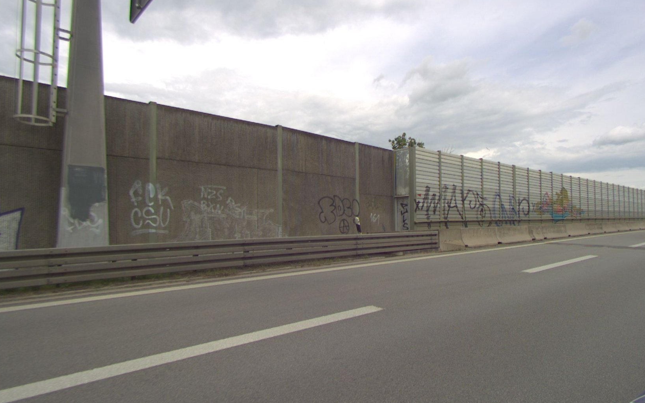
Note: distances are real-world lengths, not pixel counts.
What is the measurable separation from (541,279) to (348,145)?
865 cm

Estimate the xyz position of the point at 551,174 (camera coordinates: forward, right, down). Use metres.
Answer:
(26.51, 15.69, -1.79)

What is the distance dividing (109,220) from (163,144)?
253cm

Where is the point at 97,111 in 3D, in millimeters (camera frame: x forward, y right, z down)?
(8857, -5026, -1925)

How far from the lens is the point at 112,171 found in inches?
378

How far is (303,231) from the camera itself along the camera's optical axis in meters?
13.4

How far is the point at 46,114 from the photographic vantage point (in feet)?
28.9

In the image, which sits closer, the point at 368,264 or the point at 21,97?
the point at 21,97

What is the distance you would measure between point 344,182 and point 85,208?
8.88 meters

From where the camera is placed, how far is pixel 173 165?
10605mm

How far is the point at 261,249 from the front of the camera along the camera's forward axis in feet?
33.1

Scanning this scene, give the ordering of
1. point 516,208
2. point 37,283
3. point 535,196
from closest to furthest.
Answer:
point 37,283 < point 516,208 < point 535,196

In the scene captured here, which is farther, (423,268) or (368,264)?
(368,264)

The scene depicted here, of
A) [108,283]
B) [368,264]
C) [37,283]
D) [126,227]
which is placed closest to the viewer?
[37,283]

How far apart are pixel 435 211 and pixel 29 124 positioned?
14530 millimetres

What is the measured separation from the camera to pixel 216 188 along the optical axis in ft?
37.2

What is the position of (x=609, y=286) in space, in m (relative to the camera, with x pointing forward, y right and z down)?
(7.87, 5.91, 1.67)

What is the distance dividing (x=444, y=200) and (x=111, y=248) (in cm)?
1409

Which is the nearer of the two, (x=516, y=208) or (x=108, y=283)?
(x=108, y=283)

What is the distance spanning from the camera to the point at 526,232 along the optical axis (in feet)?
66.4

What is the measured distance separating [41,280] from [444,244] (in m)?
12.8

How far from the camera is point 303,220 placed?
13.5 meters

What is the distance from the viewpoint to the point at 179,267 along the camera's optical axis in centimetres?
872
